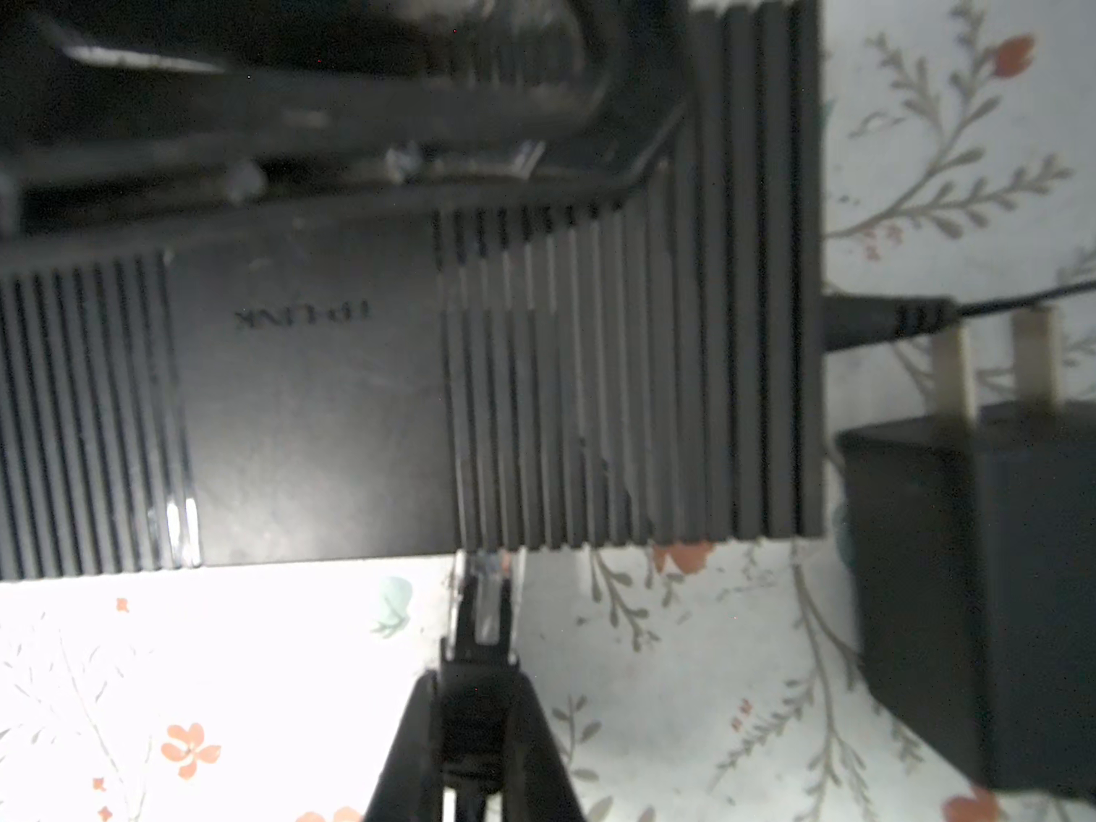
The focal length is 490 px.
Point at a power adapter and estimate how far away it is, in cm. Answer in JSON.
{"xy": [1024, 511], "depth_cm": 6.7}
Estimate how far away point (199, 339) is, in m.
0.064
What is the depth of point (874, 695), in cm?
9.3
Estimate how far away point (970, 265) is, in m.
0.087
